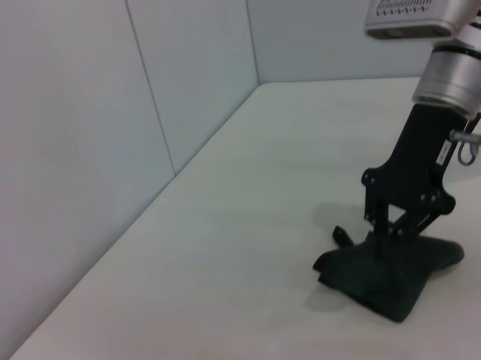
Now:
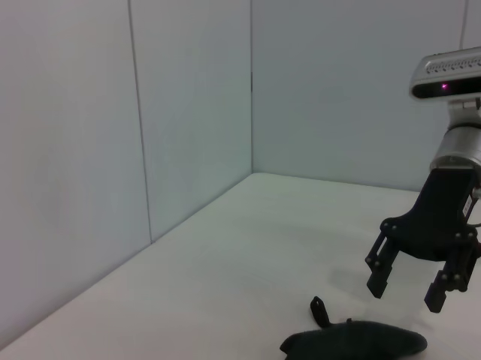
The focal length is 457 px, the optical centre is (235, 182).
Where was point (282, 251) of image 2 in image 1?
[308, 162]
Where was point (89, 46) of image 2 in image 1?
out of view
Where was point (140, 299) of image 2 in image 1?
[179, 233]
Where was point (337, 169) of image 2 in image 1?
[347, 66]
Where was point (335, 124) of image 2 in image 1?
[340, 16]
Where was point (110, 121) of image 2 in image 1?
[109, 57]
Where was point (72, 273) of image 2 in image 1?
[107, 219]
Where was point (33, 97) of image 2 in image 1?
[27, 47]
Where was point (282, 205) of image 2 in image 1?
[297, 114]
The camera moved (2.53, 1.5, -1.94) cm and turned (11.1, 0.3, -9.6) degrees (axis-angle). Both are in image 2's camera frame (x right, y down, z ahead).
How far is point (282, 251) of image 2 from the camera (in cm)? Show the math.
Same point in image 1: (308, 162)
Lens distortion: small
With the camera's turn undone = (308, 162) rotated by (-11.1, -0.3, 9.6) degrees = (301, 263)
Parallax in x = 301 − 282 = 19 px
Pixels from centre = 301 − 235 = 66 px
Depth = (focal length × move right − pixels from centre × move ahead) / parallax = (457 × 2.53 − 66 × (-1.94)) / 19 = (1156.21 − (-128.04)) / 19 = 1284.25 / 19 = 67.6 cm
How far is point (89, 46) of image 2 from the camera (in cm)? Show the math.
Same point in image 1: out of view, so can't triangulate
Depth by eye ≈ 53.4 cm
